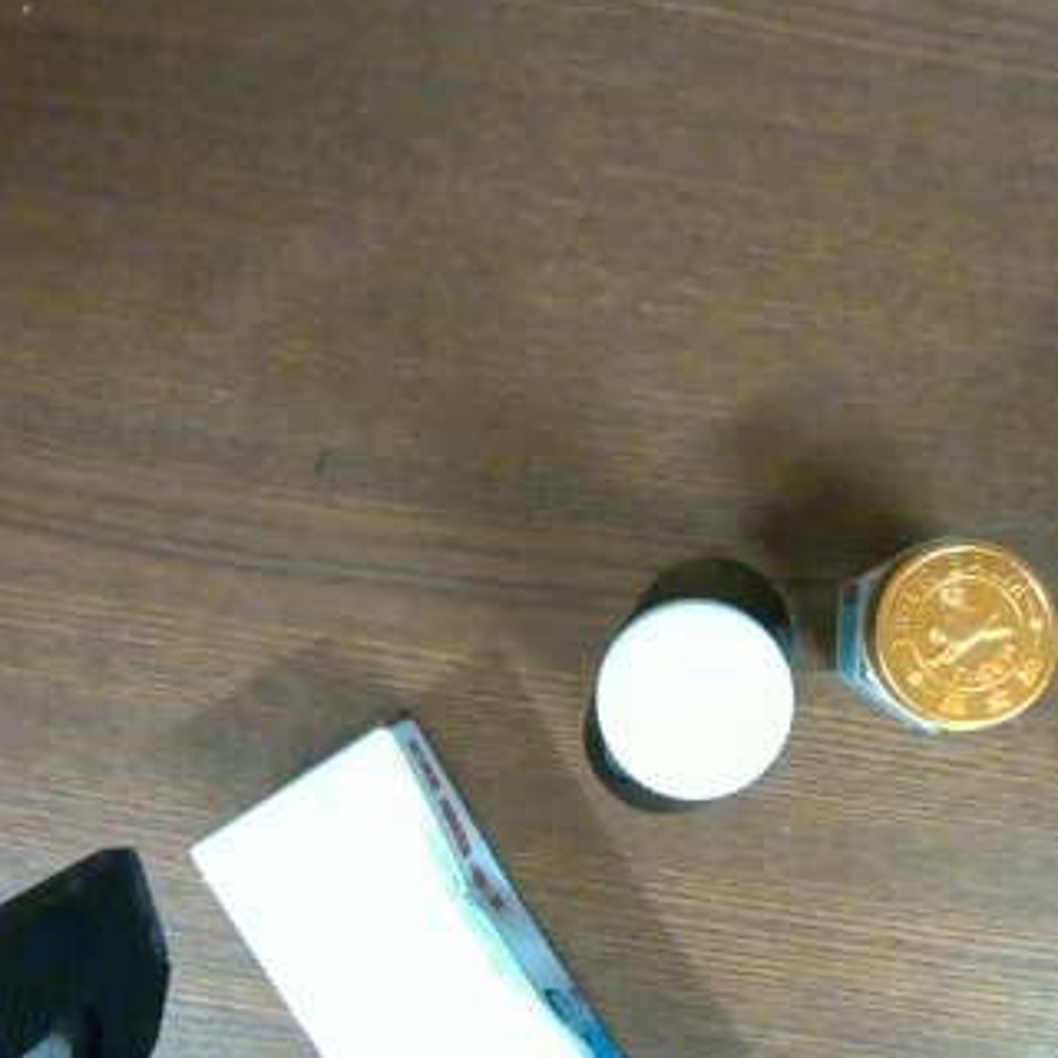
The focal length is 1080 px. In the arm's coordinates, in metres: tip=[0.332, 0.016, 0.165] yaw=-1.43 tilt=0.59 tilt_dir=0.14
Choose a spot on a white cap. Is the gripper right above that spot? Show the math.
White cap: at (695, 676)
Where the gripper would land: (681, 807)
Gap right in the picture ≈ 0.002 m
Gap up in the picture ≈ 0.020 m
Picture right, in the arm's axes = (cos(yaw), sin(yaw)) = (cos(-1.43), sin(-1.43)) = (0.140, -0.990)
Picture up, in the arm's axes = (-sin(yaw), cos(yaw)) = (0.990, 0.140)
Move = gap right · picture right + gap up · picture up = 0.002 · (0.140, -0.990) + 0.020 · (0.990, 0.140) = (0.020, 0.001) m
Target = tip + move = (0.332, 0.016) + (0.020, 0.001) = (0.352, 0.017) m
Length of the move = √(0.020² + 0.001²) = 0.02002 m
Lined up (within 0.02 m)? 0.02002 ≥ 0.02, so no
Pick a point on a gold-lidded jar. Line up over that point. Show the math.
Gold-lidded jar: at (943, 616)
Where the gripper would land: (681, 807)
Gap right in the picture ≈ 0.053 m
Gap up in the picture ≈ 0.033 m
Picture right, in the arm's axes = (cos(yaw), sin(yaw)) = (cos(-1.43), sin(-1.43)) = (0.140, -0.990)
Picture up, in the arm's axes = (-sin(yaw), cos(yaw)) = (0.990, 0.140)
Move = gap right · picture right + gap up · picture up = 0.053 · (0.140, -0.990) + 0.033 · (0.990, 0.140) = (0.040, -0.048) m
Target = tip + move = (0.332, 0.016) + (0.040, -0.048) = (0.372, -0.032) m
Length of the move = √(0.040² + (-0.048)²) = 0.062 m
Lined up before the move (within 0.02 m)? 0.062 ≥ 0.02, so no
